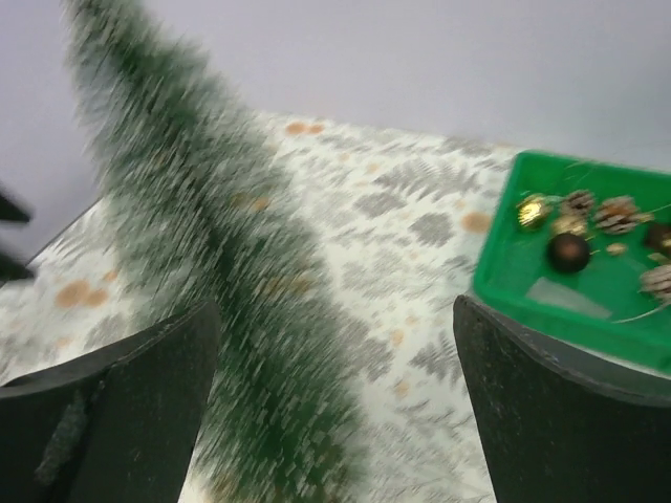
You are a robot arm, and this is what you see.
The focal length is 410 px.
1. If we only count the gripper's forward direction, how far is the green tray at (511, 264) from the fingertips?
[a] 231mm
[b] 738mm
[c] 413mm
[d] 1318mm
[a] 231mm
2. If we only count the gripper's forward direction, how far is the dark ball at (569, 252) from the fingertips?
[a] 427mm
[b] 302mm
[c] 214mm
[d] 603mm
[c] 214mm
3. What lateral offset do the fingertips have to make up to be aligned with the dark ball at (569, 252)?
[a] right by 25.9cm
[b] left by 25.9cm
[a] right by 25.9cm
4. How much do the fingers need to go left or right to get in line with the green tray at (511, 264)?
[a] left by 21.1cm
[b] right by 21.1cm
[b] right by 21.1cm
